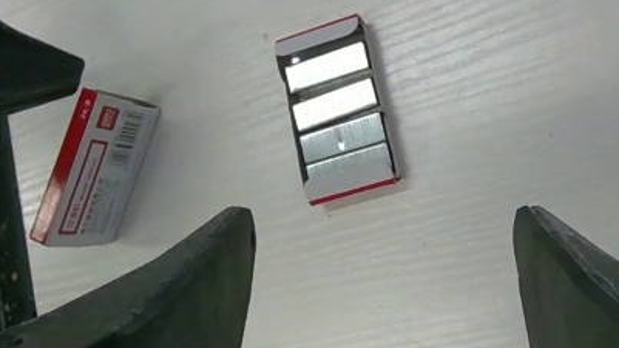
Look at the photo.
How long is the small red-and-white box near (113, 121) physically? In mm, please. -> 68 mm
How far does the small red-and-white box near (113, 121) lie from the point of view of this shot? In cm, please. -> 28.7 cm
